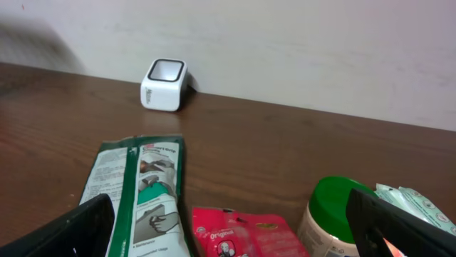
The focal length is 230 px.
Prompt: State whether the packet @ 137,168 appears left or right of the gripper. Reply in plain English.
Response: To bring the tool in line with the packet @ 137,168, nudge it left.

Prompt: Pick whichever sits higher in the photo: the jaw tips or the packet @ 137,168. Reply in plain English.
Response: The packet @ 137,168 is higher in the photo.

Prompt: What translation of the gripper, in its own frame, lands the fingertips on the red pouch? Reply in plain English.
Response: From the current fingertip position, the red pouch is reached by moving 0.9 cm to the right, 12.1 cm down and 9.3 cm forward.

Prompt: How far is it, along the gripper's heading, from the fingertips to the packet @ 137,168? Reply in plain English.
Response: The gripper's remaining advance to be level with the packet @ 137,168 is 19.1 cm.

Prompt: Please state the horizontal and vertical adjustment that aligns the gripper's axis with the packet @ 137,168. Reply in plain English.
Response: In the tool frame, pointing the fingers straight at the packet @ 137,168 calls for a shift of 12.3 cm to the left and 11.0 cm down.

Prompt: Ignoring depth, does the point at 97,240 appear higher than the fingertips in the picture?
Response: No.

